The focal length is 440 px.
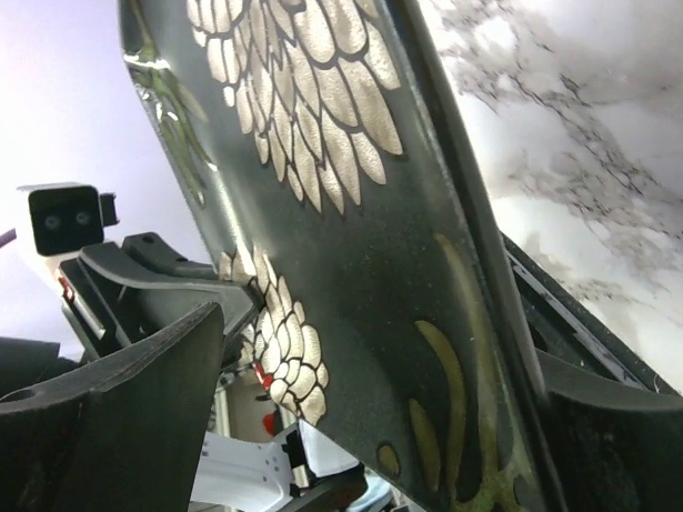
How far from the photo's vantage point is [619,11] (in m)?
0.175

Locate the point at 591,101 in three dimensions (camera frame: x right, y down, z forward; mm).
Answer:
(115, -71, 197)

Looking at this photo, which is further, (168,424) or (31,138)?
(31,138)

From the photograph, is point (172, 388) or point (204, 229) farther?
point (204, 229)

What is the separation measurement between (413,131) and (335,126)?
32 mm

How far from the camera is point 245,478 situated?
0.434 metres

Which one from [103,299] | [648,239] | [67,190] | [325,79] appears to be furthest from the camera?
[67,190]

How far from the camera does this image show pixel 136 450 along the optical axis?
0.088 metres

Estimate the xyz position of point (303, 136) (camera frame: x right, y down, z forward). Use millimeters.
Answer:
(-10, -33, 119)

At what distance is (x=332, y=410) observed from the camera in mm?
163

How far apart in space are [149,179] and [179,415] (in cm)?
53.9

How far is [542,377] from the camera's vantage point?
73 mm

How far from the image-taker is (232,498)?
44.0 cm

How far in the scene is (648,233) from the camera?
0.182 meters

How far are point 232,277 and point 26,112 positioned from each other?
433 mm

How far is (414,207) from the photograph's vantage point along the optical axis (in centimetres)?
8.2

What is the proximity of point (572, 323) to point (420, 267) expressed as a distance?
0.193m

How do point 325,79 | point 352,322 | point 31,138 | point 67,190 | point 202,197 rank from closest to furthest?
point 325,79, point 352,322, point 202,197, point 67,190, point 31,138

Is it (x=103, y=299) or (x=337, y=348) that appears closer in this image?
(x=337, y=348)

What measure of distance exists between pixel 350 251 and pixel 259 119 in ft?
0.194

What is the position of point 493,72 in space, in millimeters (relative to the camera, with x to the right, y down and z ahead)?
(93, -111, 262)

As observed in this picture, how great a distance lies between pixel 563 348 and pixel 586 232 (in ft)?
0.247

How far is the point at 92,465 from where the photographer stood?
0.074 m
